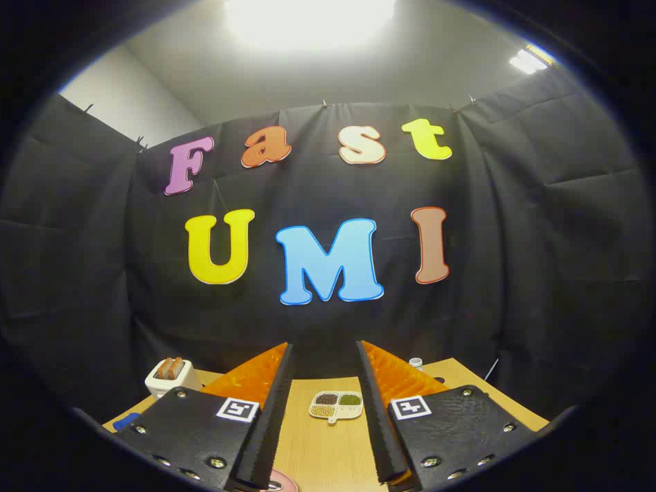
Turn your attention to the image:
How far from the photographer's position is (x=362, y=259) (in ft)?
2.300

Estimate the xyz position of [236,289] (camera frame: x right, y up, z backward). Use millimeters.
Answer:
(-306, -163, -681)

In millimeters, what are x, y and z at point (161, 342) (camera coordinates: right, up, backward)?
(-694, -456, -634)

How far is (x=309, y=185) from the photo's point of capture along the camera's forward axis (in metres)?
0.724

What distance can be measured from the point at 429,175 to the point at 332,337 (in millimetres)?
758

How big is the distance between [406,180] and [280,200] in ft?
1.471

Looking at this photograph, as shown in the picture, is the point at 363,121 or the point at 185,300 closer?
the point at 185,300

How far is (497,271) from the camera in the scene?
2.253ft

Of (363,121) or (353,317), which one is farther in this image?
(363,121)

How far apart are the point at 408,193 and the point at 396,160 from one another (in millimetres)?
156

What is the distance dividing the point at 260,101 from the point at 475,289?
181.1cm

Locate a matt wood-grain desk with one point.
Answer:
(321,446)

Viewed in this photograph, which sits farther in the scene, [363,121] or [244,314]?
[363,121]

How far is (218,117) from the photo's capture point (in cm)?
129.1

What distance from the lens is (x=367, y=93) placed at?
115.8cm

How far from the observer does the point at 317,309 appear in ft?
2.263

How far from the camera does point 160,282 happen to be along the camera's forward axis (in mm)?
660

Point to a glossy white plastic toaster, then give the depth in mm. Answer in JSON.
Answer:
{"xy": [182, 379], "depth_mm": 381}

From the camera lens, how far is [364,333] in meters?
0.691
